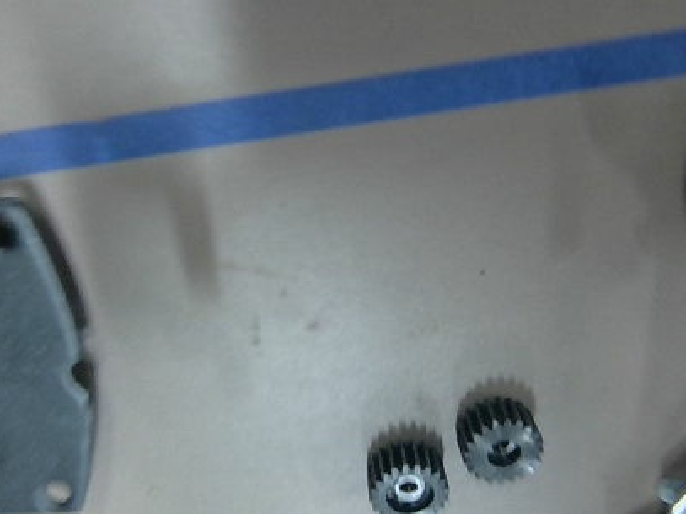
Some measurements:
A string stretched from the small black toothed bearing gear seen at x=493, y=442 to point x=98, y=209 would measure 113 mm.
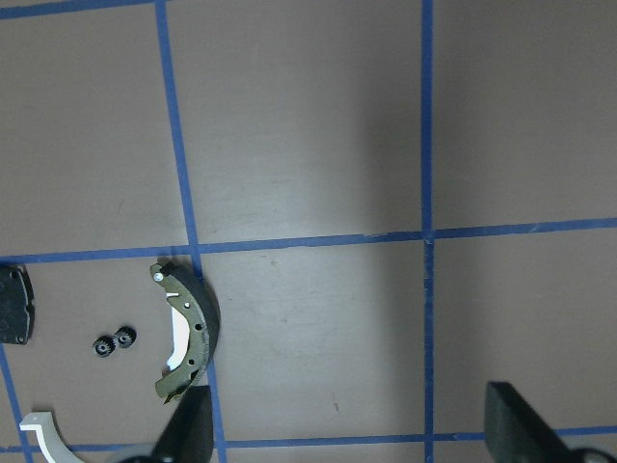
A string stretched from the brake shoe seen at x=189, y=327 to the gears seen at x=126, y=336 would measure 82 mm.
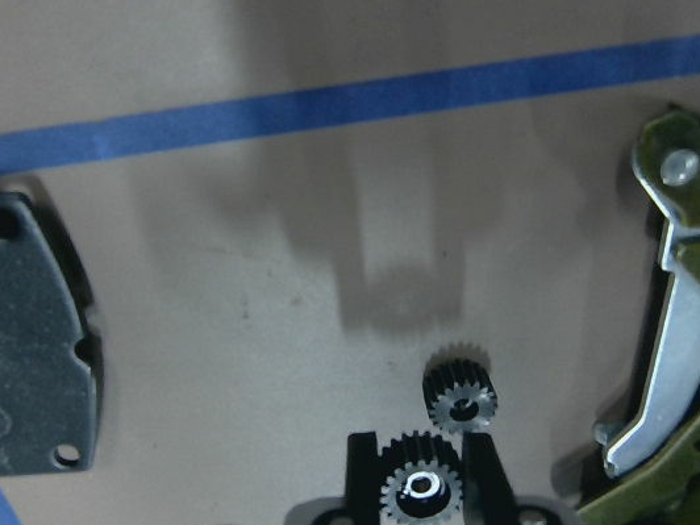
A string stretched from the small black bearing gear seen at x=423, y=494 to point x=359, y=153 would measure 89 mm.
